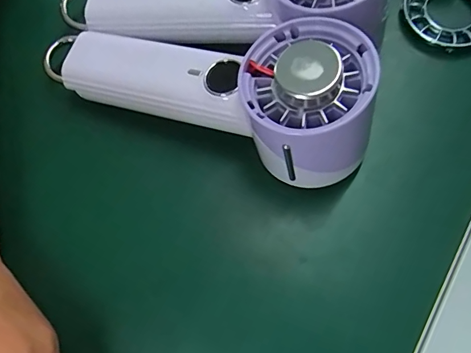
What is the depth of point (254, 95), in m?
0.207
